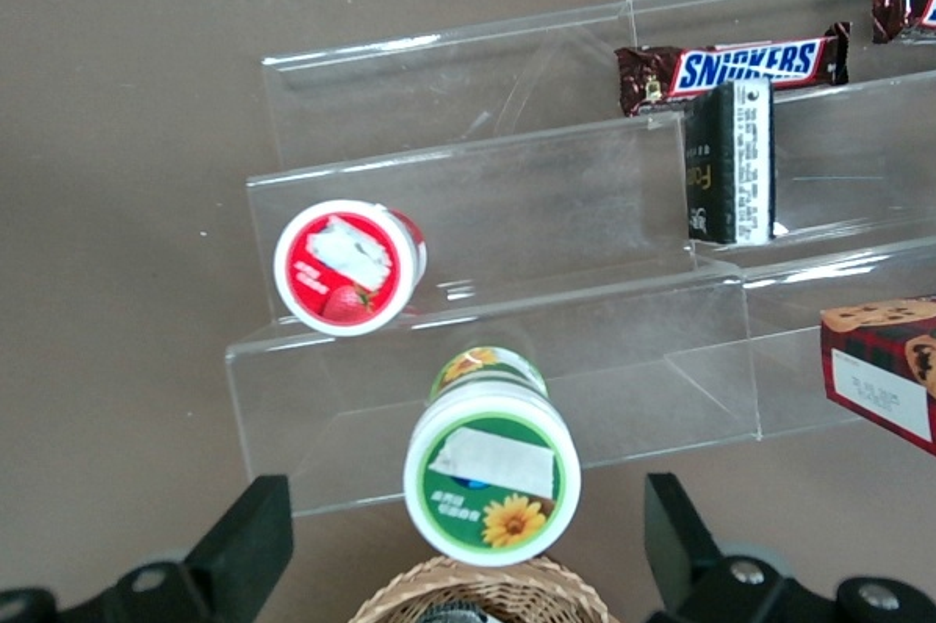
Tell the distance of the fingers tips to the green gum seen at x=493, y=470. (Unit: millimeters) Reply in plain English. Distance from the claw tips to the green gum seen at x=493, y=470 is estimated at 29 millimeters.
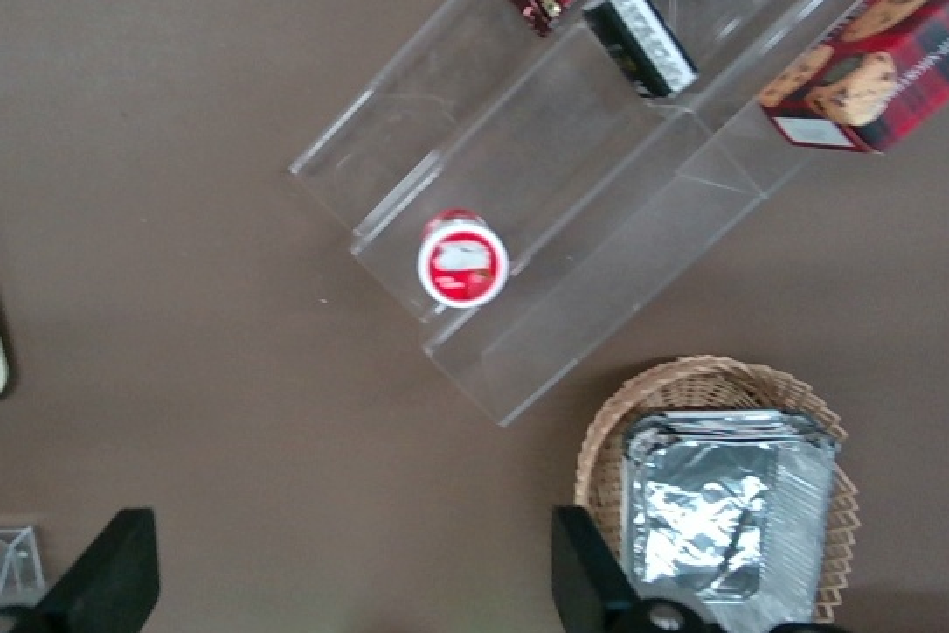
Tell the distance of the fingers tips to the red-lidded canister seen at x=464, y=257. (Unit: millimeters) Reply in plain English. Distance from the claw tips to the red-lidded canister seen at x=464, y=257 is estimated at 276 millimeters.
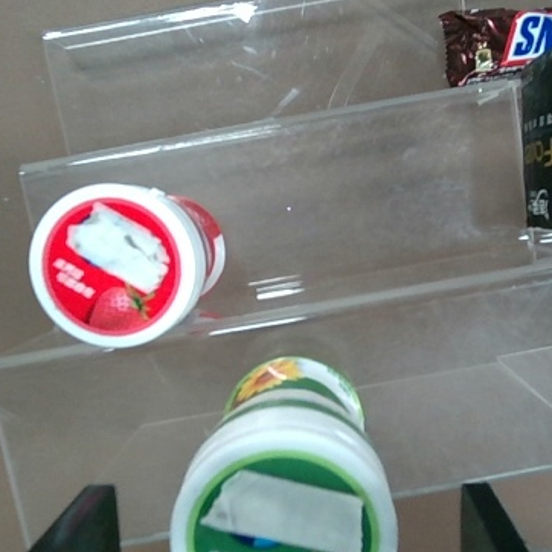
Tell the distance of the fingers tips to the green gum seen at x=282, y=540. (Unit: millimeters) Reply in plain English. Distance from the claw tips to the green gum seen at x=282, y=540 is estimated at 19 millimeters.
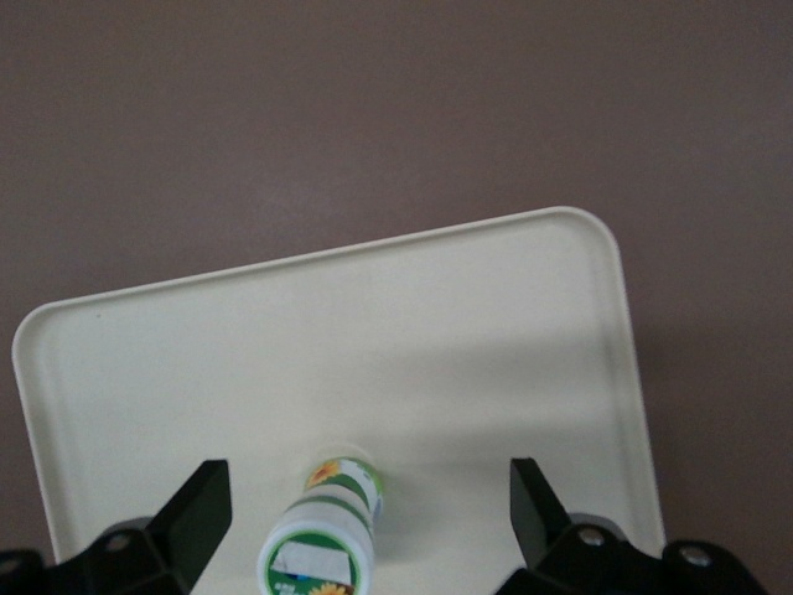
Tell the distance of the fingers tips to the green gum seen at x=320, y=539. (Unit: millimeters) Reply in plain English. Distance from the claw tips to the green gum seen at x=320, y=539 is estimated at 95 millimeters.
